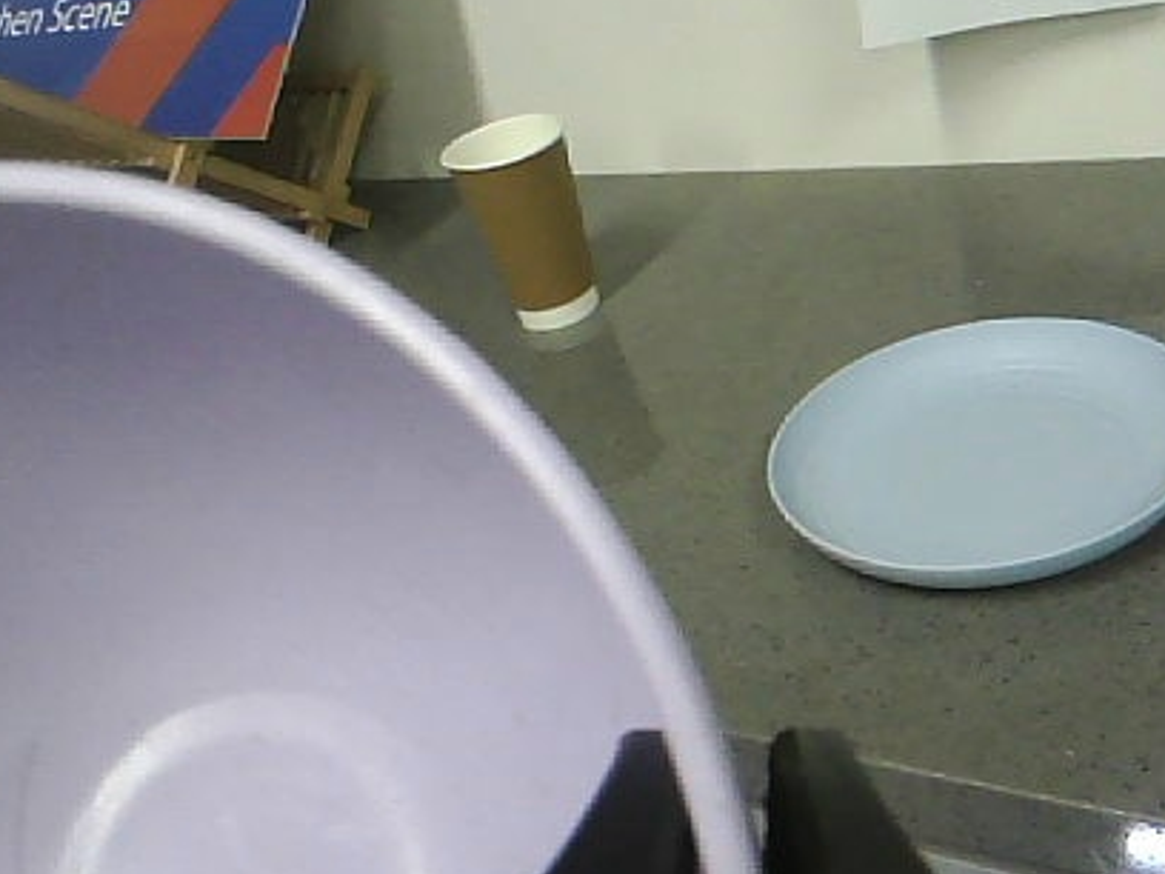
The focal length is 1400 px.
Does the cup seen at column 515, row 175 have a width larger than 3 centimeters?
yes
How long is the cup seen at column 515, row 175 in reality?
Approximately 15.1 centimeters.
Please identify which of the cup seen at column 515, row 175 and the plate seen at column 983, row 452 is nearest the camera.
The plate is closer to the camera.
